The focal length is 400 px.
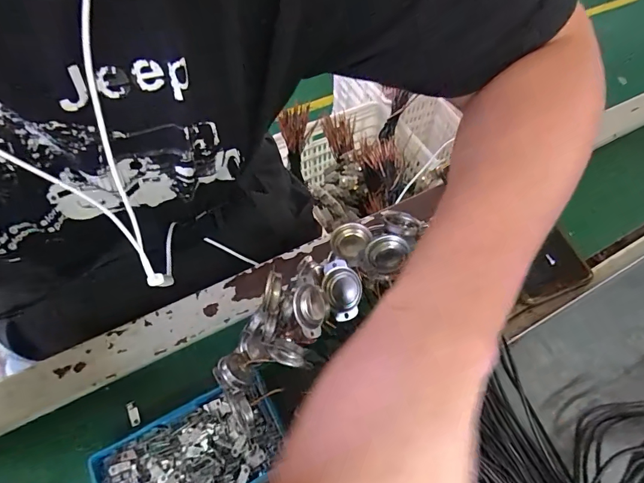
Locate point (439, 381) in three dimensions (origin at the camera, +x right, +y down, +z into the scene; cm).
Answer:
(4.8, 5.6, 15.9)

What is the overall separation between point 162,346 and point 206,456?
3.63 inches

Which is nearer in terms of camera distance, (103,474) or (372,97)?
(103,474)

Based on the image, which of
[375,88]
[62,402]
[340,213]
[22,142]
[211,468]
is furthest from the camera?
[375,88]

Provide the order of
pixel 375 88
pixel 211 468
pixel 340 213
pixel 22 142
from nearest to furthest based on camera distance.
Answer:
pixel 22 142 → pixel 211 468 → pixel 340 213 → pixel 375 88

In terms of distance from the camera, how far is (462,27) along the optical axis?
0.722ft

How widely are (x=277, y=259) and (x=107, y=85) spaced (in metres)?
0.195

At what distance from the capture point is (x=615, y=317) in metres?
0.305

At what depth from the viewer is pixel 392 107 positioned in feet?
3.433

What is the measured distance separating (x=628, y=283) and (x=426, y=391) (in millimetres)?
274

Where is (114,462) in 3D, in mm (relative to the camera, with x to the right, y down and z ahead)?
(-133, 143, 272)

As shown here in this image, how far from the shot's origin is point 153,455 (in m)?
0.275

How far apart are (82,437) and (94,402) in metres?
0.023

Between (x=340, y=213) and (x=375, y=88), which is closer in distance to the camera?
(x=340, y=213)

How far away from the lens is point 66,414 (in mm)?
305

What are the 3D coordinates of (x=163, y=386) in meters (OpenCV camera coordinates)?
(-0.118, 0.109, 0.315)

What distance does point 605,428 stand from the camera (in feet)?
0.851

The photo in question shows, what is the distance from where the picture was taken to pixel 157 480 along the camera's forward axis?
26.8cm

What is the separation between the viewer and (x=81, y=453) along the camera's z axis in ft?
0.965

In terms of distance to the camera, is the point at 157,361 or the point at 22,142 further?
the point at 157,361

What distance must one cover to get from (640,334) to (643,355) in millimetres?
16

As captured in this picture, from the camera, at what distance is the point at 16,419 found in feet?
0.992

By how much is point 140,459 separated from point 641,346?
0.372 meters
